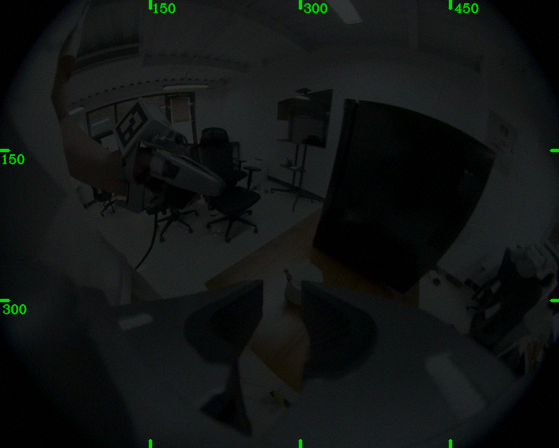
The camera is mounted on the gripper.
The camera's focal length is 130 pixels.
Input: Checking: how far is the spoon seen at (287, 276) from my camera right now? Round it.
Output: Approx. 11 inches.
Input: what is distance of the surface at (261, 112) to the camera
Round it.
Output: Approx. 99 inches.
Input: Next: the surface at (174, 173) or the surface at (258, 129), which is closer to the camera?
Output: The surface at (174, 173).
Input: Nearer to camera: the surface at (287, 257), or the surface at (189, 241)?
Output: The surface at (287, 257).
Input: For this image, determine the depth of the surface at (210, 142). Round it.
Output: Approx. 47 inches.
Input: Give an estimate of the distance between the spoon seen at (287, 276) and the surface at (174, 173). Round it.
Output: Approx. 11 inches.
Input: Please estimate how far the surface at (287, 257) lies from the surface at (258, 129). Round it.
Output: Approx. 130 inches.
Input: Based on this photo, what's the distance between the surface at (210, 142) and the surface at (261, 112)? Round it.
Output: Approx. 83 inches.
